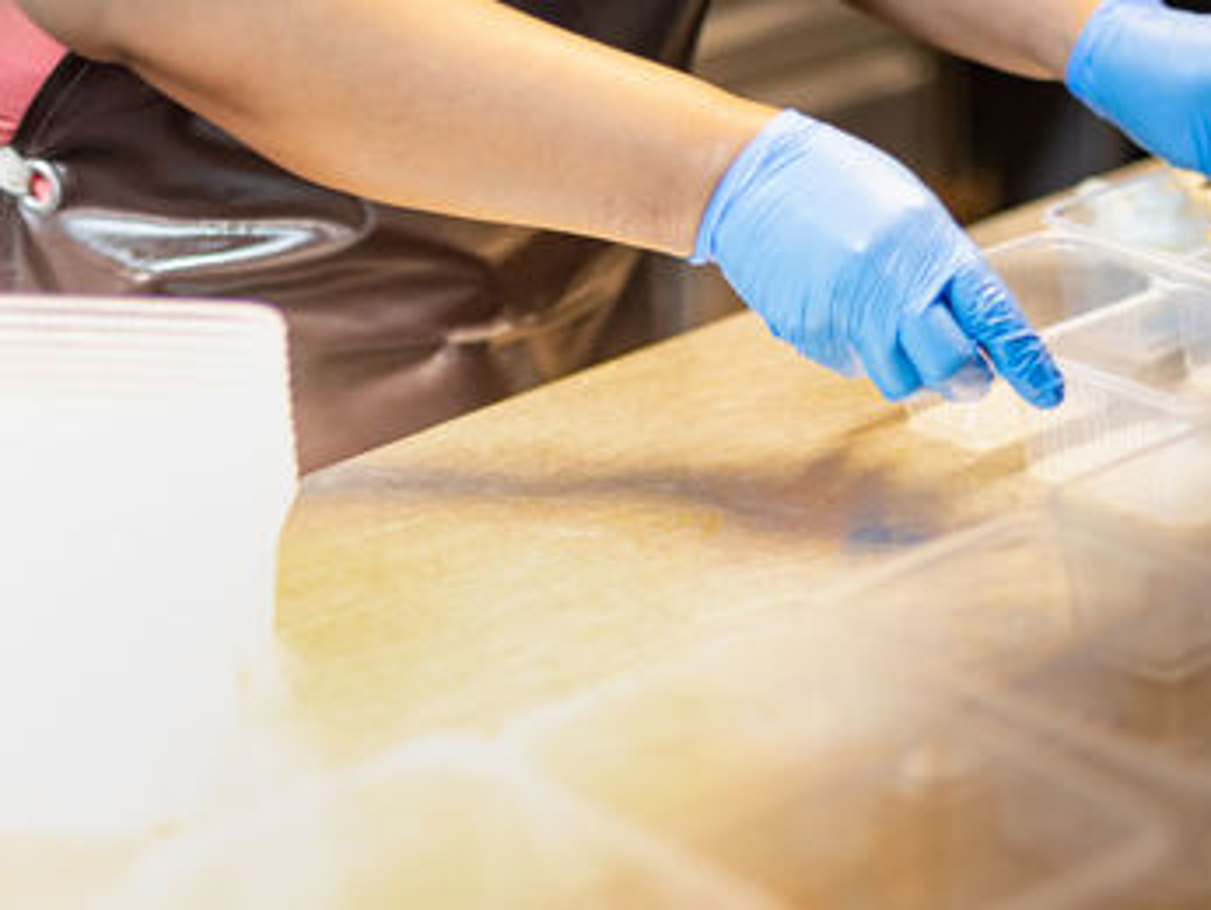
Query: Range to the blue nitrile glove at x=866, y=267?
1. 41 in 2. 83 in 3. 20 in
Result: 1
